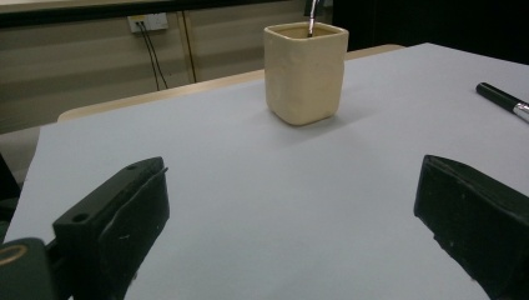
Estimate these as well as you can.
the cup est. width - 97 mm
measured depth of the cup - 291 mm
